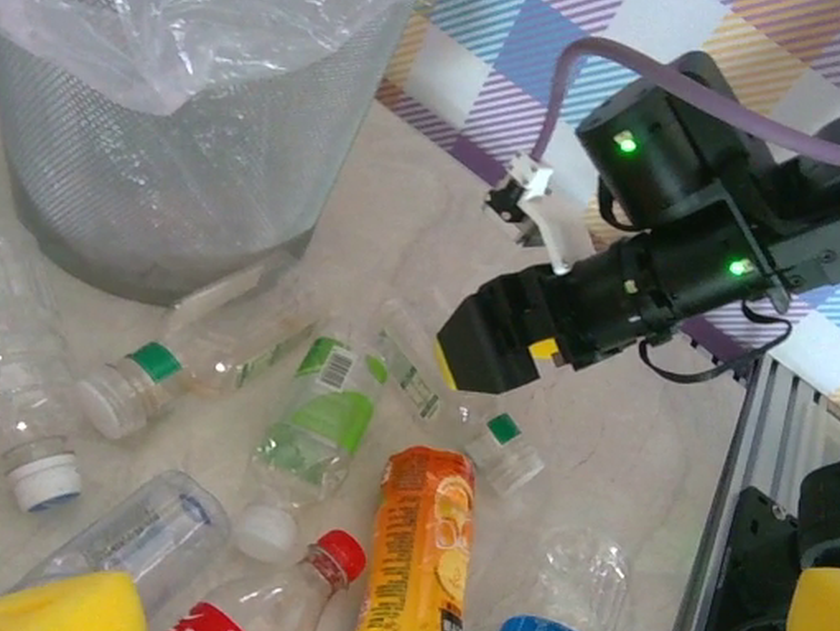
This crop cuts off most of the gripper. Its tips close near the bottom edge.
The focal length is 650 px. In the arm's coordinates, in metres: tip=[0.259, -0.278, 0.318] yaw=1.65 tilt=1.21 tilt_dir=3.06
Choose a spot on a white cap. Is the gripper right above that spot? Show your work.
White cap: at (46, 481)
Where the gripper would land: below the image
Gap right in the image ≈ -0.121 m
Gap up in the image ≈ 0.137 m
Image right, in the arm's axes = (cos(yaw), sin(yaw)) = (cos(1.65), sin(1.65)) = (-0.079, 0.997)
Image up, in the arm's axes = (-sin(yaw), cos(yaw)) = (-0.997, -0.079)
Move = gap right × image right + gap up × image up = -0.121 × (-0.079, 0.997) + 0.137 × (-0.997, -0.079) = (-0.127, -0.131) m
New position = tip + move = (0.259, -0.278) + (-0.127, -0.131) = (0.132, -0.409) m
Length of the move = √((-0.127)² + (-0.131)²) = 0.182 m
Lined up (within 0.02 m)? 0.182 ≥ 0.02, so no
